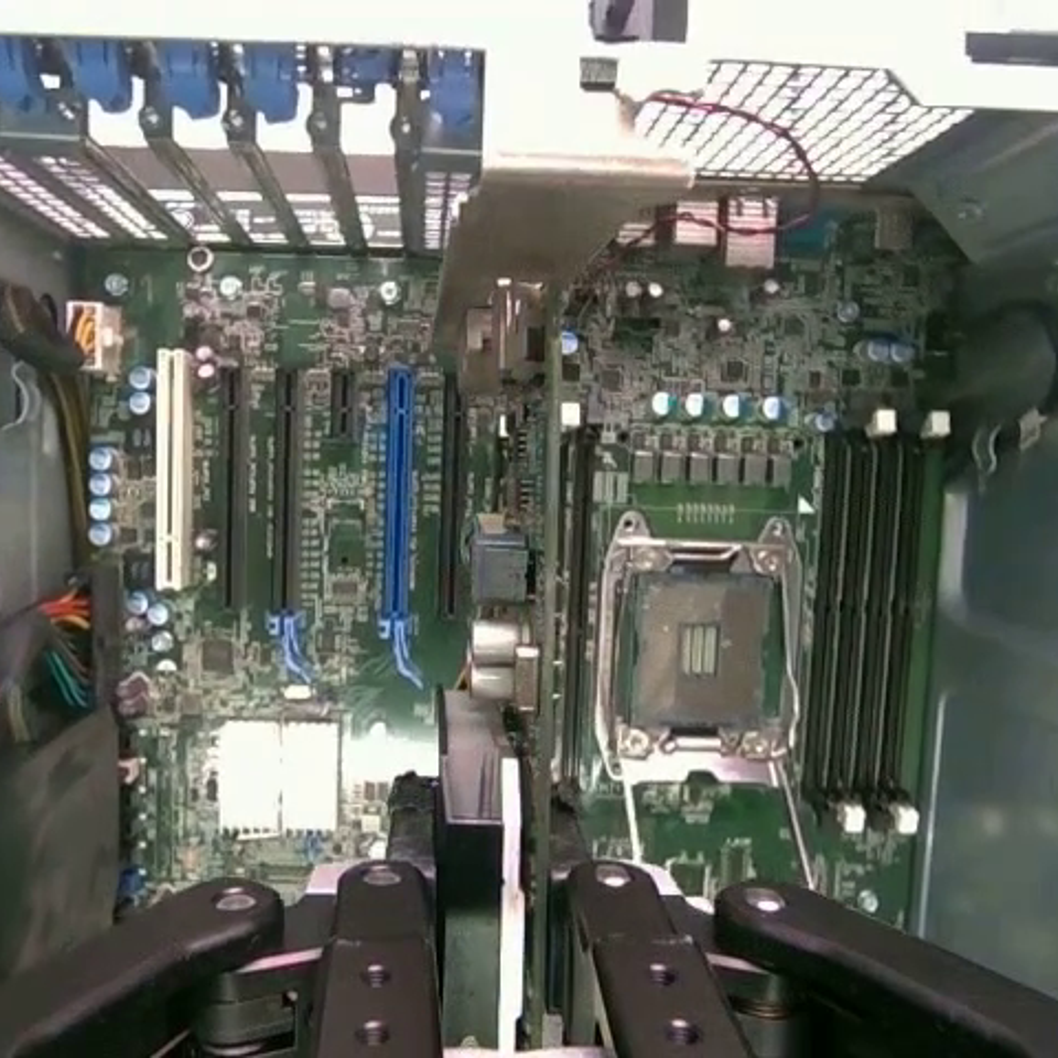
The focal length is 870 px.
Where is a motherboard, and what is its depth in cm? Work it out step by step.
Location: (303, 483)
Edges: (97, 546), (928, 568)
Size in the image = √((928 − 97)² + (568 − 546)²) = 831 px
True size ≈ 31.5 cm
Depth = focal length × true size ÷ size in the image = 870 × 31.5 ÷ 831 = 33.0 cm
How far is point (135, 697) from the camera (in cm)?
32.4
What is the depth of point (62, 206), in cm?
26.7
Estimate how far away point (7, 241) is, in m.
0.27
